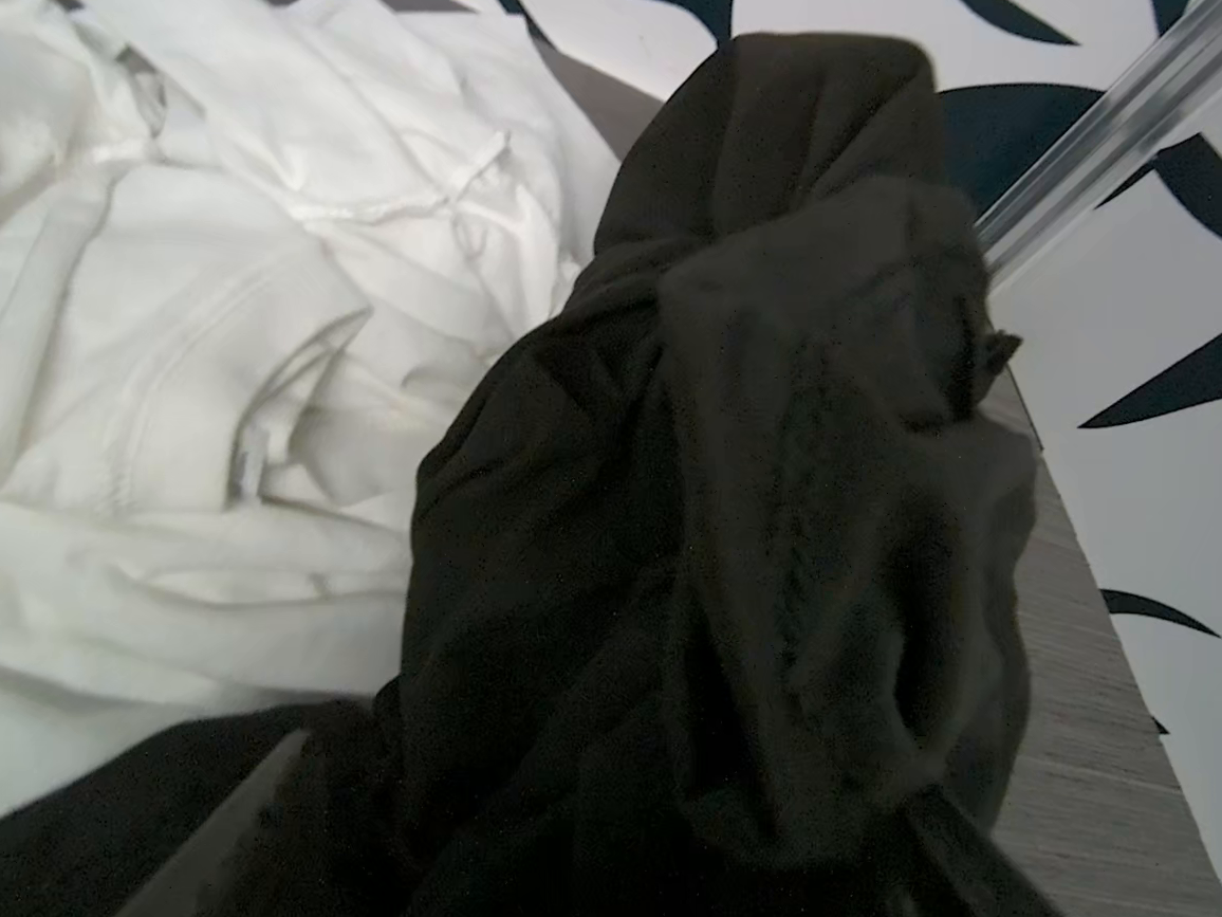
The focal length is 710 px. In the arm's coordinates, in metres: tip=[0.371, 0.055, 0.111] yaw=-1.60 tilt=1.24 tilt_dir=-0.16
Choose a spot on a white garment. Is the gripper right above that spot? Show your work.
White garment: at (63, 330)
Going straight down, the gripper lands at: (470, 856)
Error right in the picture ≈ -0.109 m
Error up in the picture ≈ 0.092 m
Picture right, in the arm's axes = (cos(yaw), sin(yaw)) = (cos(-1.60), sin(-1.60)) = (-0.029, -1.000)
Picture up, in the arm's axes = (-sin(yaw), cos(yaw)) = (1.000, -0.029)
Move = error right · picture right + error up · picture up = -0.109 · (-0.029, -1.000) + 0.092 · (1.000, -0.029) = (0.095, 0.106) m
Goal = tip + move = (0.371, 0.055) + (0.095, 0.106) = (0.466, 0.161) m
Length of the move = √(0.095² + 0.106²) = 0.142 m
Lined up (within 0.02 m)? 0.142 ≥ 0.02, so no
